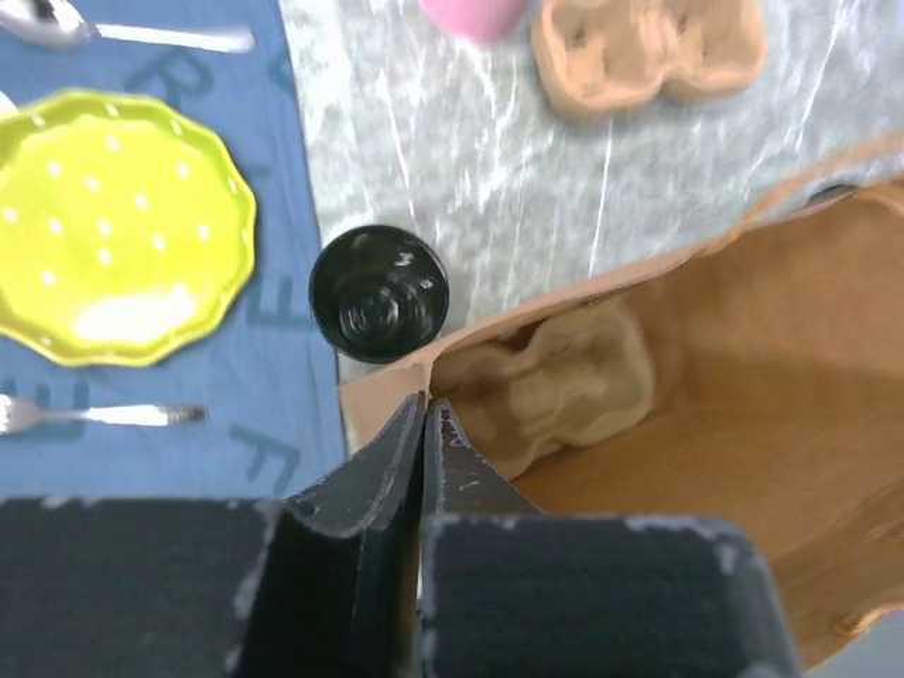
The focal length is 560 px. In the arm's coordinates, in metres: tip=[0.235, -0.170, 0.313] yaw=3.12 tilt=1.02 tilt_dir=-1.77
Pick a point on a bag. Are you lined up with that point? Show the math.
Bag: at (764, 427)
Spot straight below the gripper: (341, 405)
Offset right in the picture ≈ 0.252 m
Offset up in the picture ≈ -0.012 m
Picture right, in the arm's axes = (cos(yaw), sin(yaw)) = (cos(3.12), sin(3.12)) = (-1.000, 0.022)
Picture up, in the arm's axes = (-sin(yaw), cos(yaw)) = (-0.022, -1.000)
Move = offset right · picture right + offset up · picture up = 0.252 · (-1.000, 0.022) + (-0.012) · (-0.022, -1.000) = (-0.252, 0.018) m
Goal = tip + move = (0.235, -0.170) + (-0.252, 0.018) = (-0.017, -0.152) m
Distance to move = √((-0.252)² + 0.018²) = 0.253 m
Lined up (within 0.02 m)? 0.253 ≥ 0.02, so no
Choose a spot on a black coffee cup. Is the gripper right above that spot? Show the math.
Black coffee cup: at (377, 288)
Spot straight below the gripper: (341, 405)
Offset right in the picture ≈ 0.025 m
Offset up in the picture ≈ 0.093 m
Picture right, in the arm's axes = (cos(yaw), sin(yaw)) = (cos(3.12), sin(3.12)) = (-1.000, 0.022)
Picture up, in the arm's axes = (-sin(yaw), cos(yaw)) = (-0.022, -1.000)
Move = offset right · picture right + offset up · picture up = 0.025 · (-1.000, 0.022) + 0.093 · (-0.022, -1.000) = (-0.027, -0.092) m
Goal = tip + move = (0.235, -0.170) + (-0.027, -0.092) = (0.208, -0.262) m
Distance to move = √((-0.027)² + (-0.092)²) = 0.096 m
Lined up (within 0.02 m)? 0.096 ≥ 0.02, so no
